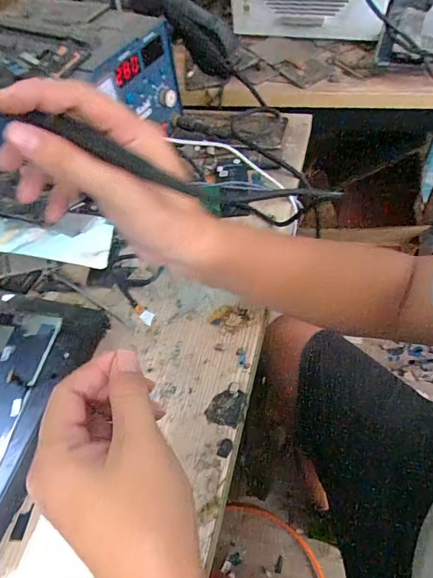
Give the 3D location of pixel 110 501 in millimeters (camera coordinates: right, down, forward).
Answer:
(-53, 106, 187)

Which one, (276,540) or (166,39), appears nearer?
(166,39)

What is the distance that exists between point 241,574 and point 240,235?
0.868 m

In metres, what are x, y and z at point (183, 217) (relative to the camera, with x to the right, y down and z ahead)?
(-0.023, -0.049, 0.280)

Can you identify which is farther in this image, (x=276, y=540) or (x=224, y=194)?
(x=276, y=540)

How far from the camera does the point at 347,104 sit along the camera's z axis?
617mm

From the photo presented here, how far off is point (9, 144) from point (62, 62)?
214mm

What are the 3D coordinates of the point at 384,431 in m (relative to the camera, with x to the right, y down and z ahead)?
(0.263, 0.224, 0.589)

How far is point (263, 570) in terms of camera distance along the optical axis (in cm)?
84.3

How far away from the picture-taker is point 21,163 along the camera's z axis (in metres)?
0.256

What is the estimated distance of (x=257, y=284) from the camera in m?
0.341

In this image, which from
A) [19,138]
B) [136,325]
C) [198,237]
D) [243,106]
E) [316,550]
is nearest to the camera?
[19,138]

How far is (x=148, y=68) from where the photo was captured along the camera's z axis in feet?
1.559

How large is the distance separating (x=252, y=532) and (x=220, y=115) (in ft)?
2.924

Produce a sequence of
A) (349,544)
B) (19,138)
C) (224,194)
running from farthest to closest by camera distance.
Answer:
(349,544)
(224,194)
(19,138)

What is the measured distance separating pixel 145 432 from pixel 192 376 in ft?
0.486

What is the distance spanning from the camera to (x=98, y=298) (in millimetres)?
421

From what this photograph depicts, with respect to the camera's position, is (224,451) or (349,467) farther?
(349,467)

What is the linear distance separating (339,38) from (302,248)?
500 mm

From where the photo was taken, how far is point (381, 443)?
0.588 m

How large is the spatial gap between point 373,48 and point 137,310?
0.562 m

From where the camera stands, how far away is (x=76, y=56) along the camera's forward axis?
416mm

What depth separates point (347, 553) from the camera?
21.80 inches
